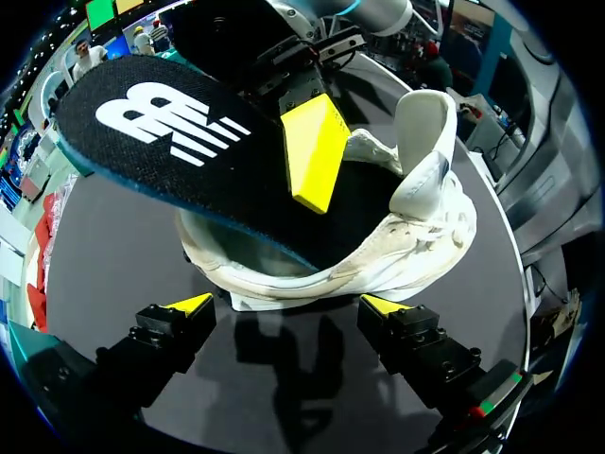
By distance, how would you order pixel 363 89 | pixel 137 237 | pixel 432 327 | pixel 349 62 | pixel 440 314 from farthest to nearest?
pixel 349 62
pixel 363 89
pixel 137 237
pixel 440 314
pixel 432 327

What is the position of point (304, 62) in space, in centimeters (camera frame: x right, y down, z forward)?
(0.5, -9.4, 8.7)

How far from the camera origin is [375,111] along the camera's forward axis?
33.0 centimetres

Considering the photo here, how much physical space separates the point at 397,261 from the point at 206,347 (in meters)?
0.186

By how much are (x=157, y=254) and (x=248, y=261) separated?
0.166 meters

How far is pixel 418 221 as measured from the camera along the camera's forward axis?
9.6 centimetres

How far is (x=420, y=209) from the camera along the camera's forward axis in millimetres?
82

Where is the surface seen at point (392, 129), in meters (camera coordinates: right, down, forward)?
(0.176, -0.177, 0.302)

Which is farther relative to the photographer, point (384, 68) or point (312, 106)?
point (384, 68)

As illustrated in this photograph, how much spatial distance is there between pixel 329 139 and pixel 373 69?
0.688 m

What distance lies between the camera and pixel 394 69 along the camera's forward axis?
1952 millimetres

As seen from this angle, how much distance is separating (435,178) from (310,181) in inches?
1.95

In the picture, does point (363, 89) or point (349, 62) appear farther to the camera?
point (349, 62)

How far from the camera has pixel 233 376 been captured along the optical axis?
144 millimetres

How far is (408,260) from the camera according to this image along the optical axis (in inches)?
5.01

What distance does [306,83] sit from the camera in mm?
86

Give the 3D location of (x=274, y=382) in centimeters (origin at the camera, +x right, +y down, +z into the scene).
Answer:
(-2.0, 14.4, 14.2)

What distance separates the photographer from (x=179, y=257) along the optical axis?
198 mm

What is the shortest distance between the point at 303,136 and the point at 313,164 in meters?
0.014

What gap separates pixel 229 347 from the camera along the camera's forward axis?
158 millimetres

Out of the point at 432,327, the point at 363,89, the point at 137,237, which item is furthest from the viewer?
the point at 363,89

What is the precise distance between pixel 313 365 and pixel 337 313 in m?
0.056

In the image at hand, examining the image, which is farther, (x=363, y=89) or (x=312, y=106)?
(x=363, y=89)
